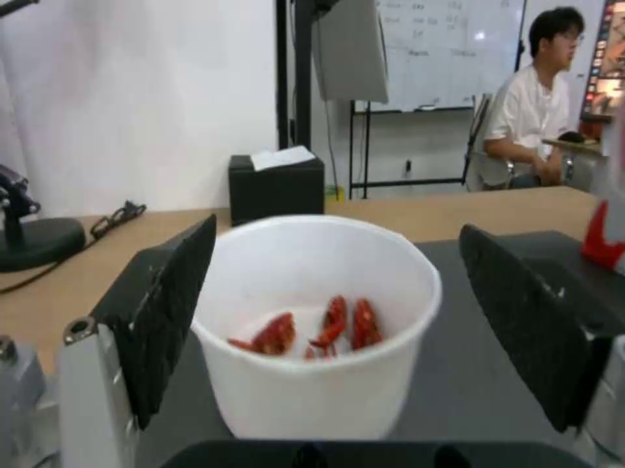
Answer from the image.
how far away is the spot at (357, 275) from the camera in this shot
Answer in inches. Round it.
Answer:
15 in
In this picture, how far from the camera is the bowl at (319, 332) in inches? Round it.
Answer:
14 in
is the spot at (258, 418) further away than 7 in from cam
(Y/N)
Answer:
Y
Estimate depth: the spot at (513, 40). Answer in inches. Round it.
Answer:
116 in
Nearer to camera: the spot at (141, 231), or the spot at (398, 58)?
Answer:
The spot at (141, 231)
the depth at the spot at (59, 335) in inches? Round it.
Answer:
15 in
